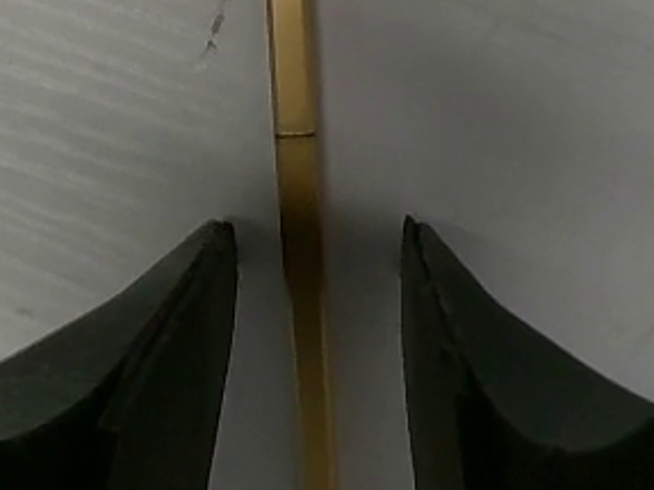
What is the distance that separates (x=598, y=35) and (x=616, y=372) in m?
0.060

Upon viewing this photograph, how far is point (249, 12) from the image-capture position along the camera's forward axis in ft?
0.456

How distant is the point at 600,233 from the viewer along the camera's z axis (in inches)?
5.94

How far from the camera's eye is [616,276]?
154mm

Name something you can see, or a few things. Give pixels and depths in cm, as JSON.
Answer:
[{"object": "thin wooden stick", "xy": [292, 153], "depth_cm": 14.6}]

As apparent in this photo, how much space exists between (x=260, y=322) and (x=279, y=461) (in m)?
0.028

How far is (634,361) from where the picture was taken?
0.522 ft

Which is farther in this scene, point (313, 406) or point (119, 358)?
point (313, 406)

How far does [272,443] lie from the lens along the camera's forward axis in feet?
0.546

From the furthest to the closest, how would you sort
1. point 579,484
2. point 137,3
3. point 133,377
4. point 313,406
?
point 313,406
point 137,3
point 133,377
point 579,484

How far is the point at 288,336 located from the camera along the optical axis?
0.159 metres

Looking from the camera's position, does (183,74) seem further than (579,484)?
Yes

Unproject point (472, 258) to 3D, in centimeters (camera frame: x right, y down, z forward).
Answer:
(2.5, 0.2, 15.3)

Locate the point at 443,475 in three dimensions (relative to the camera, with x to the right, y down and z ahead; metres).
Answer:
(0.010, 0.020, 0.080)

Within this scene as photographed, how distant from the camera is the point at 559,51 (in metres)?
0.140

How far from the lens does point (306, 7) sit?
0.137 metres

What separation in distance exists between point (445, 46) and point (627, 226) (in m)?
0.044
